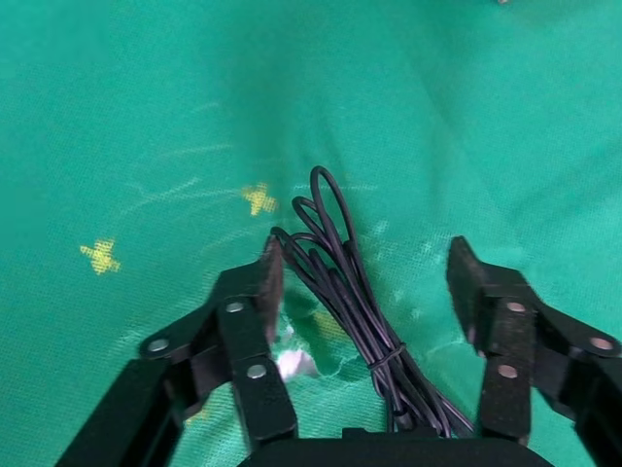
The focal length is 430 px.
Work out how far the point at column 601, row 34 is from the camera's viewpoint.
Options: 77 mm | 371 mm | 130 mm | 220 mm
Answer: 220 mm
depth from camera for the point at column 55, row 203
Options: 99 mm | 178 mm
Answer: 178 mm
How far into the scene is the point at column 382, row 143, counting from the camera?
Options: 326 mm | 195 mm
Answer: 195 mm
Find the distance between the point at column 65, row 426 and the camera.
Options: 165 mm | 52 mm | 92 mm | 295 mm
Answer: 165 mm
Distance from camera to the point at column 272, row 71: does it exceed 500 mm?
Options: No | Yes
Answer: No
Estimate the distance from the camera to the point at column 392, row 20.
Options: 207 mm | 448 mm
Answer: 207 mm
